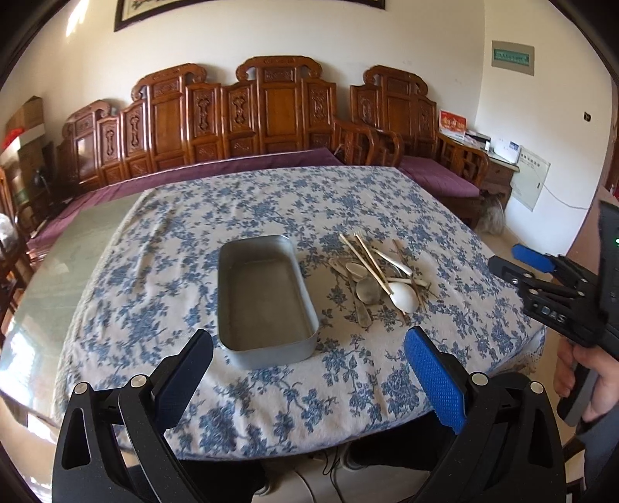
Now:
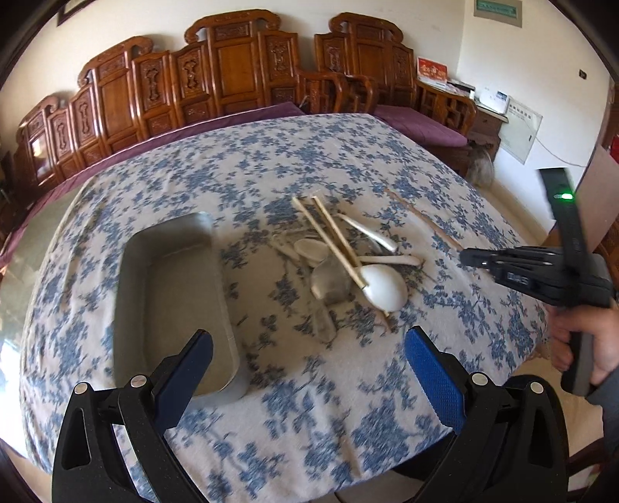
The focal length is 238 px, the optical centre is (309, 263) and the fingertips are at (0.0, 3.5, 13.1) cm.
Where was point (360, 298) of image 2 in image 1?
[387, 302]
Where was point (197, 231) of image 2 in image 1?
[278, 250]
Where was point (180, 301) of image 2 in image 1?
[261, 296]
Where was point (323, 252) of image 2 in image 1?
[363, 272]
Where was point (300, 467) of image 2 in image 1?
[347, 406]
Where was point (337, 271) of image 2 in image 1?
[372, 284]
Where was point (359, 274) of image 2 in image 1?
[387, 287]
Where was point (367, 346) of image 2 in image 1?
[391, 332]
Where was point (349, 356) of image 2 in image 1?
[380, 336]
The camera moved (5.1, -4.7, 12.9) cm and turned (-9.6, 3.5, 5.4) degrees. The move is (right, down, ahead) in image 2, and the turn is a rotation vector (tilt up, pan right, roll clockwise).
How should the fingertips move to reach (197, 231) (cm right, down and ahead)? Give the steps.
Same point in image 1: (278, 250)
Lens distortion: too large to triangulate
Depth by eye ≈ 27.8 cm
Right of the camera ≈ -14.2 cm
Down from the camera ≈ -4.0 cm
From the fingertips = (right, down, depth) - fingertips = (-14.2, -4.0, 27.8) - (0.0, 3.5, 13.1) = (-14.2, -7.5, 14.7) cm
Between the fingers? no
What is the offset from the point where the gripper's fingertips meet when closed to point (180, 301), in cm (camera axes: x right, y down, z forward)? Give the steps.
Same point in image 1: (261, 296)
Lens distortion: too large to triangulate
Depth by eye ≈ 24.5 cm
Right of the camera ≈ -15.0 cm
Down from the camera ≈ 4.5 cm
From the fingertips = (right, down, depth) - fingertips = (-15.0, 4.5, 24.5) - (0.0, 3.5, 13.1) = (-15.0, 1.0, 11.4) cm
Between the fingers? no
